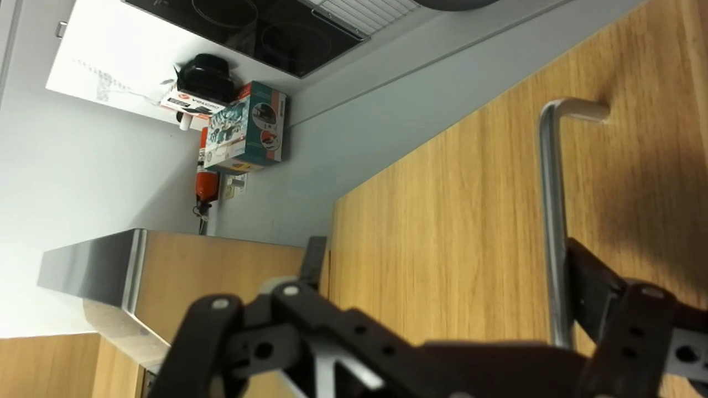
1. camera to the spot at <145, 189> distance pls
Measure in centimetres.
156.7
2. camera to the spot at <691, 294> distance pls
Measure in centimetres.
13.8
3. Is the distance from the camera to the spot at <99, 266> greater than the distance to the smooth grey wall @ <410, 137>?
no
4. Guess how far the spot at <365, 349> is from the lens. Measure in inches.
3.4
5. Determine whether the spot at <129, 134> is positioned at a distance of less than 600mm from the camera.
no
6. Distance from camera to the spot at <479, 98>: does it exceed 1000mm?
no
